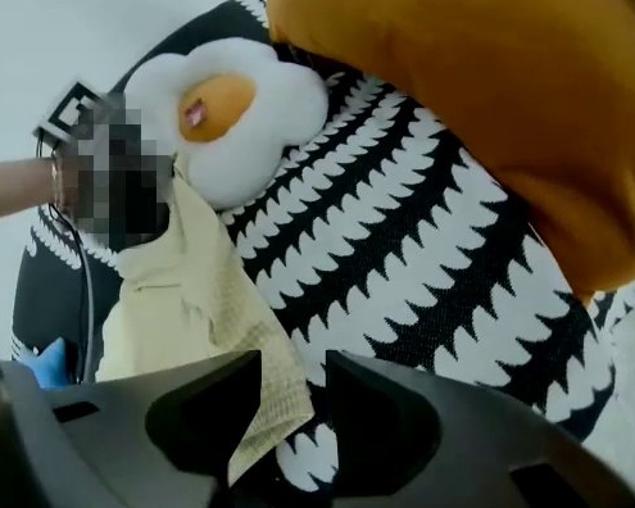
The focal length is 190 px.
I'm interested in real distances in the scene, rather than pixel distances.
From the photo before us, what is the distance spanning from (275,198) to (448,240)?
160mm

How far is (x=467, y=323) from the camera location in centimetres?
9.0

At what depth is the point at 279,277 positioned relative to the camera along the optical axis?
0.159 metres

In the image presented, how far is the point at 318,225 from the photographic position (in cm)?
15.6

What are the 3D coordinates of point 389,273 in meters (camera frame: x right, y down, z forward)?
(0.045, 0.012, 0.119)

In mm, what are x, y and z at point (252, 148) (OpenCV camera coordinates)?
(-73, -124, 200)

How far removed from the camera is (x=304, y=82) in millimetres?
198

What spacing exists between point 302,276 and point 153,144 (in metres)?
0.304

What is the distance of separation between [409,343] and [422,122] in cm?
17.1

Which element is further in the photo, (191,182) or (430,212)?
(191,182)

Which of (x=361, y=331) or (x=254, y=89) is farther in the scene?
(x=254, y=89)

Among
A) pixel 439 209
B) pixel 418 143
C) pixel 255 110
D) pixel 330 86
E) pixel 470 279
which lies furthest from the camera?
pixel 330 86

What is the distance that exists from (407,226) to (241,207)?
0.183 metres

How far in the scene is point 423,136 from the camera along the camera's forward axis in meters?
0.138

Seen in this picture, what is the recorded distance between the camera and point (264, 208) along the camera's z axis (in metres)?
0.198

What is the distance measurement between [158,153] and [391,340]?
0.358 meters

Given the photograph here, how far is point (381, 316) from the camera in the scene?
0.366 ft

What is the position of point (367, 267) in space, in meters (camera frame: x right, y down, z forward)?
(0.033, 0.009, 0.129)

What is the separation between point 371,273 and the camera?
4.90 inches

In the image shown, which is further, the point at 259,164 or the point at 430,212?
the point at 259,164

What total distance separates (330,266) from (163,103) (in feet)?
1.122

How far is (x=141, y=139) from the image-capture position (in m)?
0.204

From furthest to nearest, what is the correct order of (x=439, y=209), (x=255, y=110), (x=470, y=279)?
(x=255, y=110) → (x=439, y=209) → (x=470, y=279)
